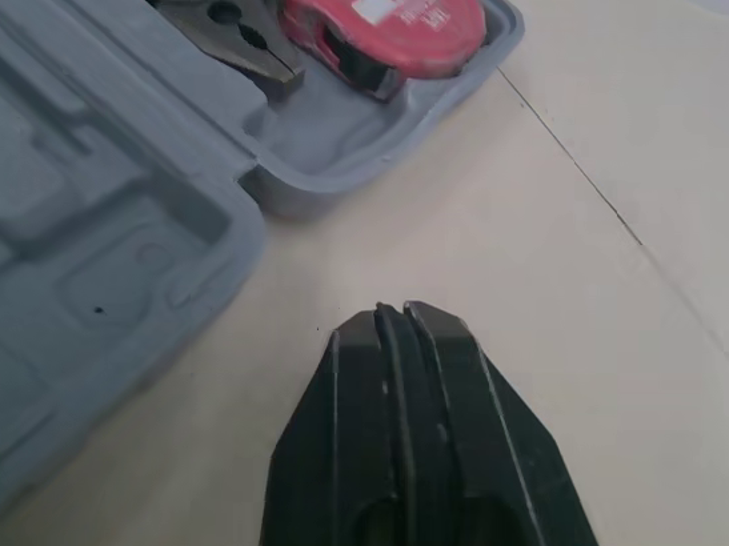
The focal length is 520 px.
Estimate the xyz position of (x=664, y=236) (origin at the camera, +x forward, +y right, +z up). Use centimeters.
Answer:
(18.6, 10.7, 1.3)

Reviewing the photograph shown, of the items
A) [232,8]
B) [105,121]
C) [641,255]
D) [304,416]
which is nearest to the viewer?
[304,416]

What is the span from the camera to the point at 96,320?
102 millimetres

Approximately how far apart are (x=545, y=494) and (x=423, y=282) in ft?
0.289

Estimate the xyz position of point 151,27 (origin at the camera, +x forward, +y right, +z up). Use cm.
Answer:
(12.9, -5.3, 6.1)

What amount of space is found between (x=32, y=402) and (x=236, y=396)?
37mm

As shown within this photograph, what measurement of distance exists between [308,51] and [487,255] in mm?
82

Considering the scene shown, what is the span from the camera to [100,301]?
0.104 metres

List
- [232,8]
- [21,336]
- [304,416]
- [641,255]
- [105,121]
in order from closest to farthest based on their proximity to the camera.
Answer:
[304,416], [21,336], [105,121], [232,8], [641,255]

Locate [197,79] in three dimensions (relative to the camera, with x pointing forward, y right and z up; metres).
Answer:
(0.125, -0.040, 0.047)

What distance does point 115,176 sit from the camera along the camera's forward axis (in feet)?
0.366

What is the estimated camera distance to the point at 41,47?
12.0cm

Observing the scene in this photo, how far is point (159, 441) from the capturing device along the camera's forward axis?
0.343 ft

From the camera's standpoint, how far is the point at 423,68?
150 millimetres

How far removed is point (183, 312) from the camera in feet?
0.321

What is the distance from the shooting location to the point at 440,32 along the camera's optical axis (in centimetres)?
15.6

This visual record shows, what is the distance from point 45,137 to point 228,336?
60mm

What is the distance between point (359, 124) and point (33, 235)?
3.47 inches

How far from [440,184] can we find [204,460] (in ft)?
0.333

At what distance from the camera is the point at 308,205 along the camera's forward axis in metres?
0.129

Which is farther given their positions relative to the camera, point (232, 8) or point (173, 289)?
point (232, 8)

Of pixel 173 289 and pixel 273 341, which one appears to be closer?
pixel 173 289

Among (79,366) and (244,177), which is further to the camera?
(244,177)
